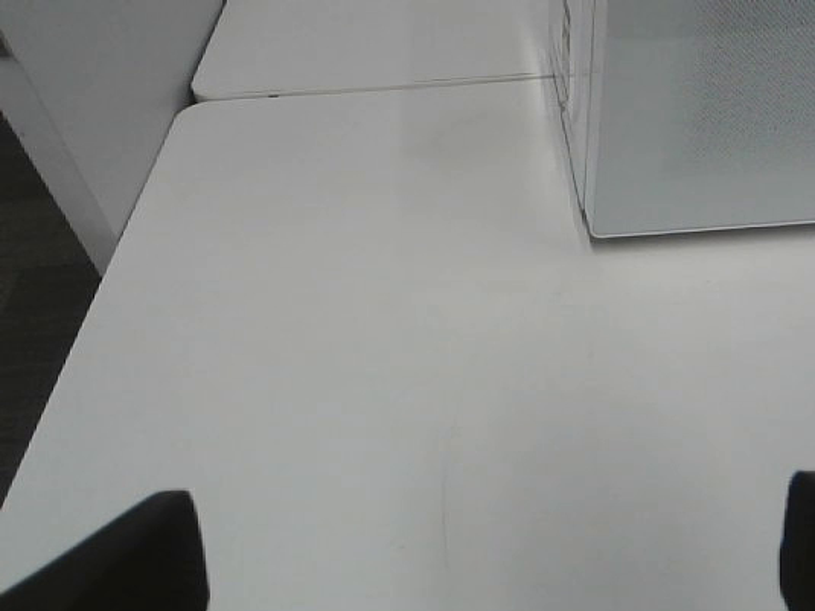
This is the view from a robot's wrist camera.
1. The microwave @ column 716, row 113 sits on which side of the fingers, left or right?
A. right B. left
A.
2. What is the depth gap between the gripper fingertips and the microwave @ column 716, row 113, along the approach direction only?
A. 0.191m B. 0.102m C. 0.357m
C.
